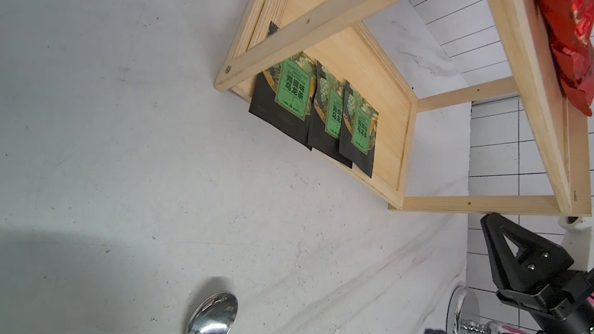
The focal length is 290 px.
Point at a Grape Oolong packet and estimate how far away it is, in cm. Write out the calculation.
Position in the image: (324, 124)
Edges: (319, 63), (330, 156)
Size in pixels = √((330 - 319)² + (156 - 63)²) = 94 px
Real size ≈ 9.8 cm
Depth = focal length × real size / size in pixels = 290 × 9.8 / 94 = 30.2 cm
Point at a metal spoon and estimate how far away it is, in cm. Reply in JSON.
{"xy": [211, 320], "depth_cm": 21.9}
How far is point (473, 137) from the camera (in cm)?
80.5
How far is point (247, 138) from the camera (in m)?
0.275
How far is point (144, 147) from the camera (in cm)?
21.0
